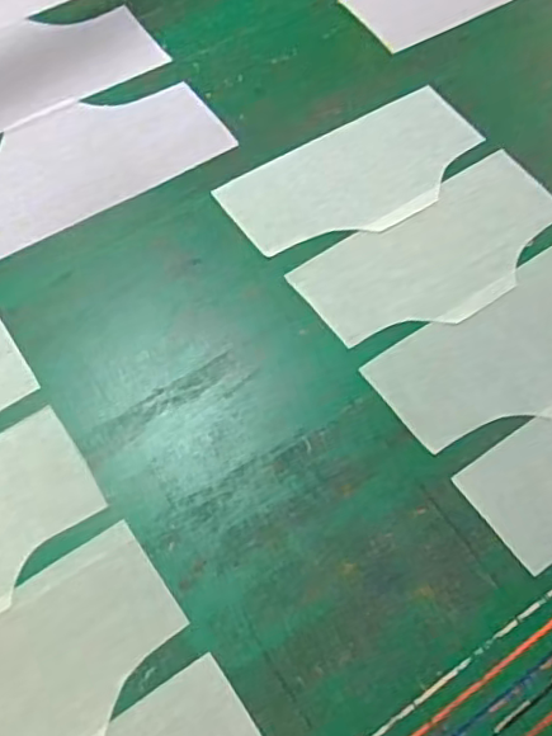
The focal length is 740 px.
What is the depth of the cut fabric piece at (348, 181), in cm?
75.9
